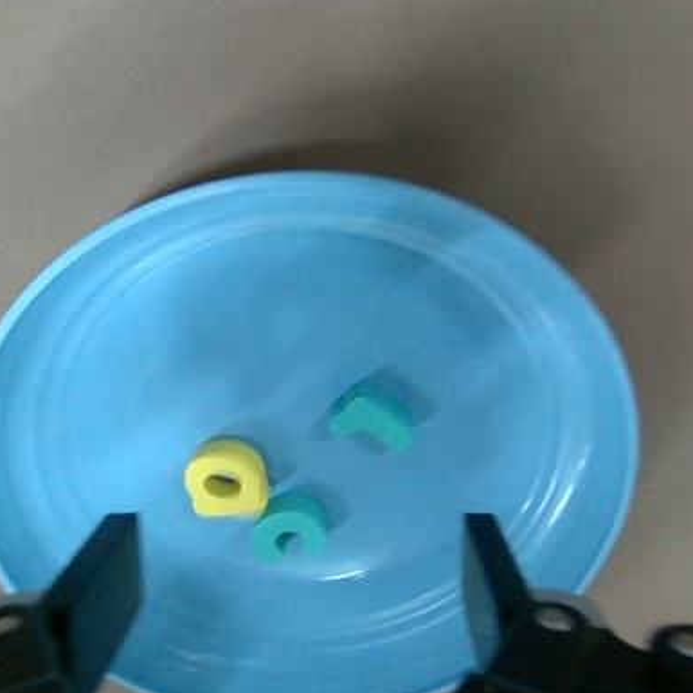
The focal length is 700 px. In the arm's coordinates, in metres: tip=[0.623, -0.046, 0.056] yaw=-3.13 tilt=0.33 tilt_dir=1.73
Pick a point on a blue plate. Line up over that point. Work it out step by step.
Blue plate: pixel (90, 359)
Where the gripper would land: (302, 404)
Error right in the picture ≈ -0.060 m
Error up in the picture ≈ 0.023 m
Picture right, in the arm's axes = (cos(yaw), sin(yaw)) = (cos(-3.13), sin(-3.13)) = (-1.000, -0.012)
Picture up, in the arm's axes = (-sin(yaw), cos(yaw)) = (0.012, -1.000)
Move = error right × picture right + error up × picture up = -0.060 × (-1.000, -0.012) + 0.023 × (0.012, -1.000) = (0.060, -0.022) m
Target = tip + move = (0.623, -0.046) + (0.060, -0.022) = (0.683, -0.068) m
Length of the move = √(0.060² + (-0.022)²) = 0.064 m
Lined up already (within 0.02 m)? 0.064 ≥ 0.02, so no
